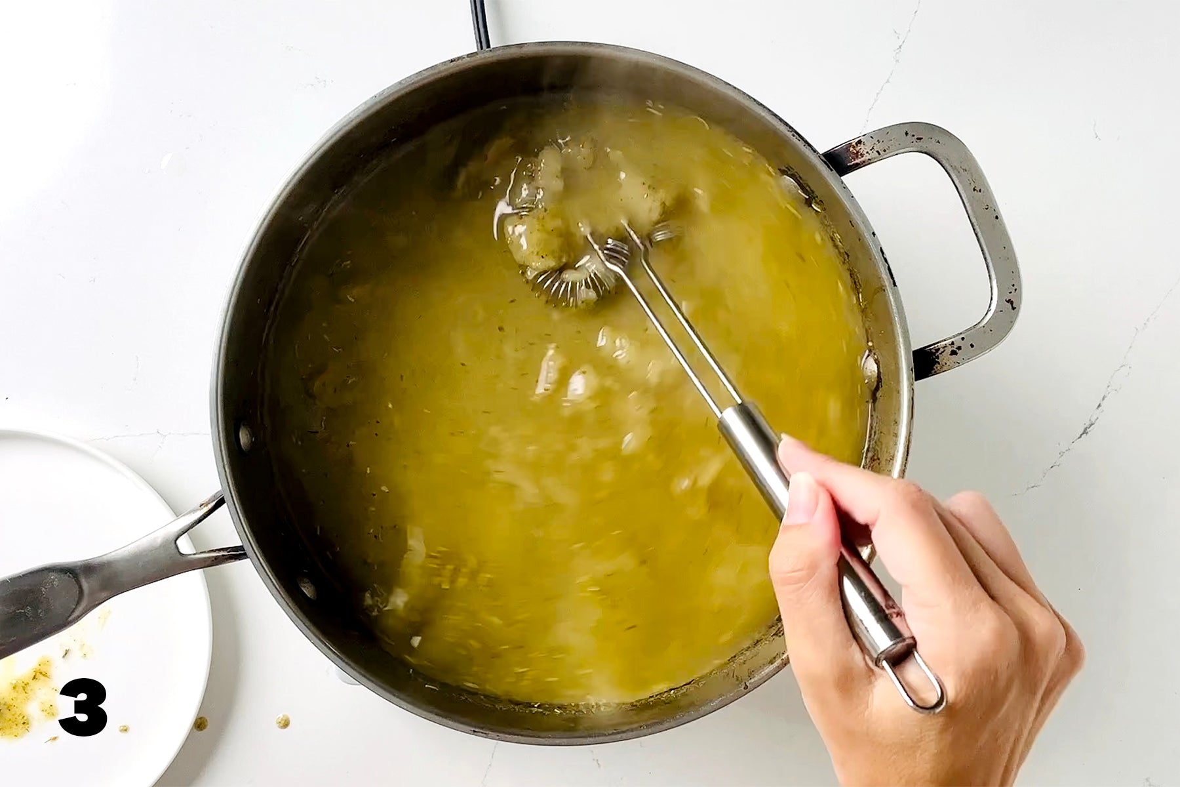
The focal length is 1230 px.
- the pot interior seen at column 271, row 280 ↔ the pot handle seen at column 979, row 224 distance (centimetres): 28.9
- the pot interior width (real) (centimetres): 28.0
